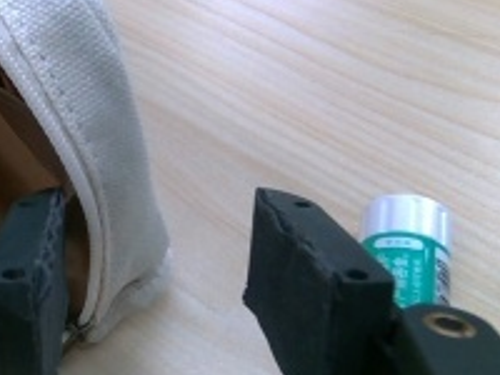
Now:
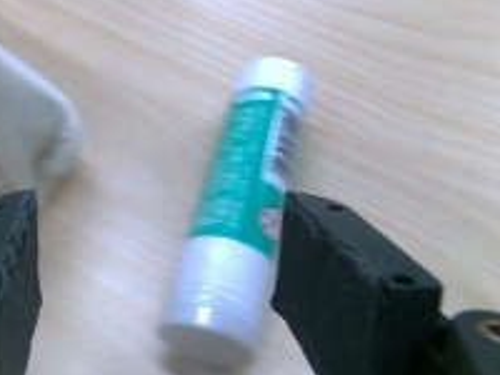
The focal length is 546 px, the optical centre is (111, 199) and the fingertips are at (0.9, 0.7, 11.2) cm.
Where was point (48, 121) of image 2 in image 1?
[155, 254]
